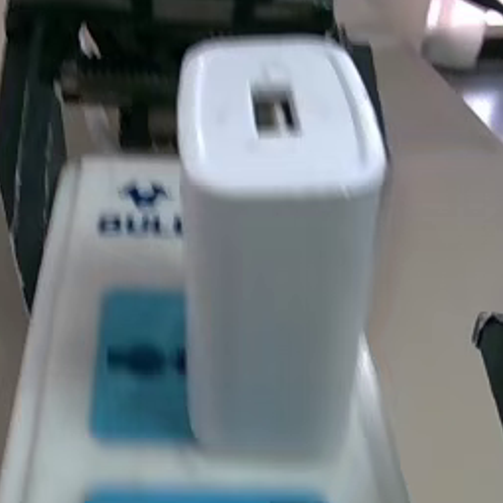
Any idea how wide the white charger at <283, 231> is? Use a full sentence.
For the white charger at <283, 231>, the width is 2.5 cm.
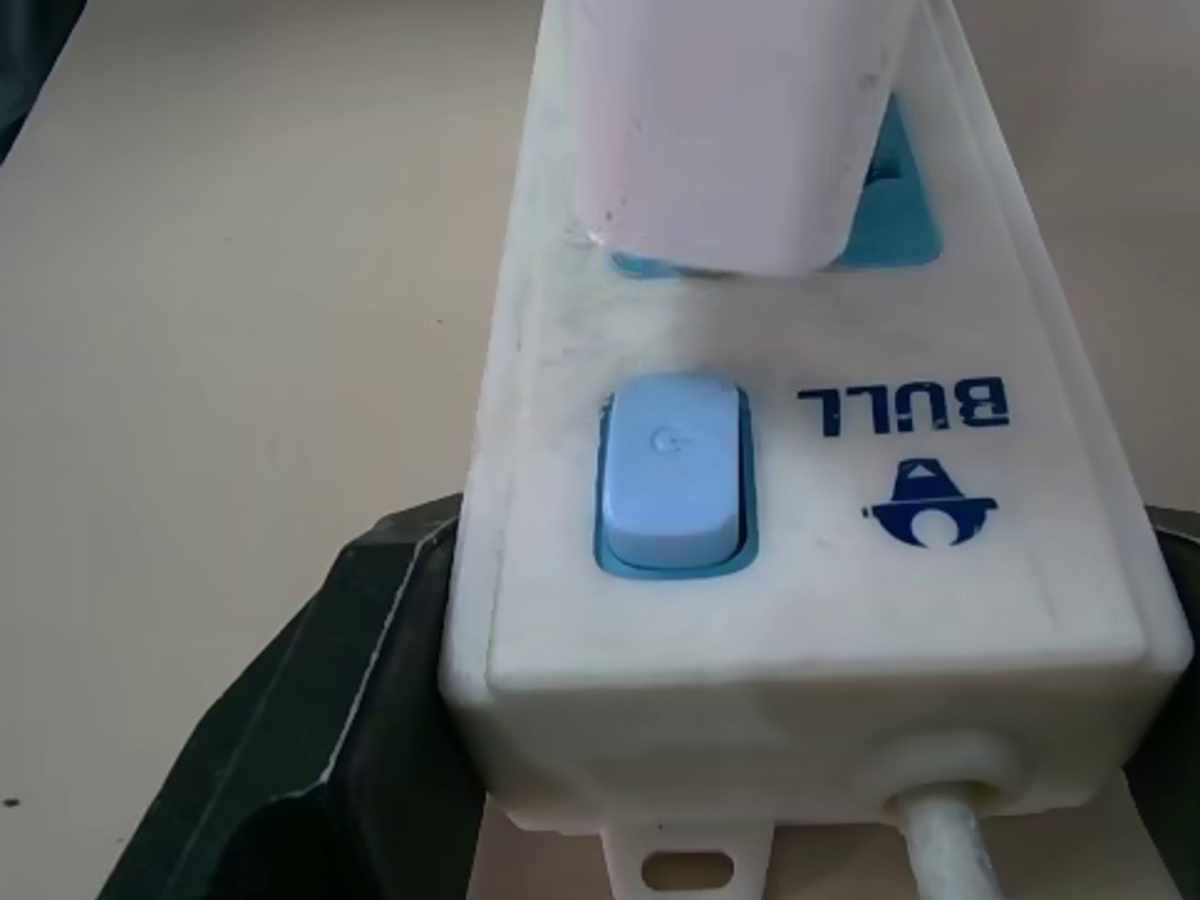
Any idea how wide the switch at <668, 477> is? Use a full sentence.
For the switch at <668, 477>, the width is 1.1 cm.
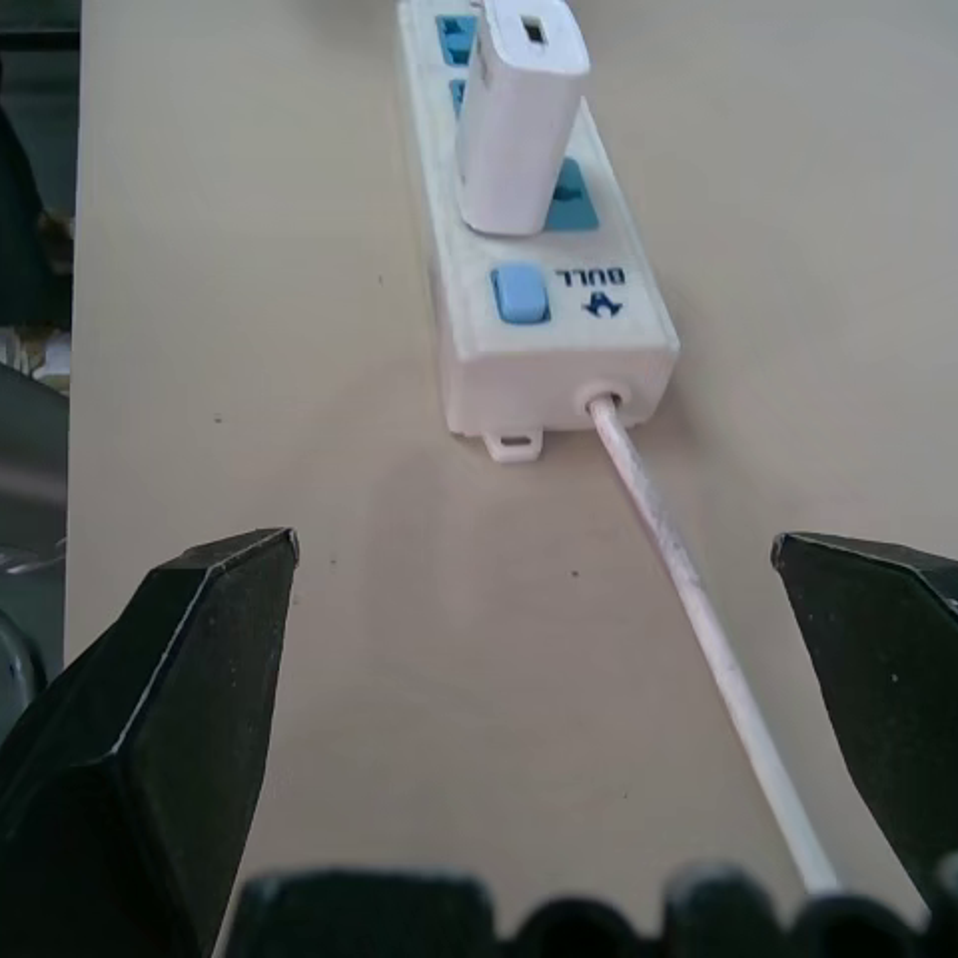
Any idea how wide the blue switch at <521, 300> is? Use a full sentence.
For the blue switch at <521, 300>, the width is 1.2 cm.
